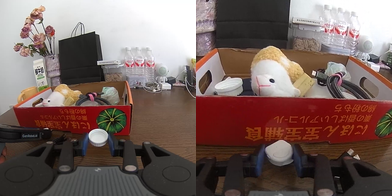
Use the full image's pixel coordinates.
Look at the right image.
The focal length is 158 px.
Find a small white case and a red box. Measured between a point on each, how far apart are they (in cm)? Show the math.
Small white case: at (279, 153), depth ~ 13.4 cm
Red box: at (284, 119), depth ~ 16.1 cm
Difference across the image ~ 2.8 cm
Depth difference = 16.1 - 13.4 = 2.7 cm
Straight-line distance = sqrt(difference across the image**2 + depth difference**2) = sqrt(2.8**2 + 2.7**2) = 3.9 cm
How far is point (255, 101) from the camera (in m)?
0.14
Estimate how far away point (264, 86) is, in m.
0.18
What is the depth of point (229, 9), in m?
0.45
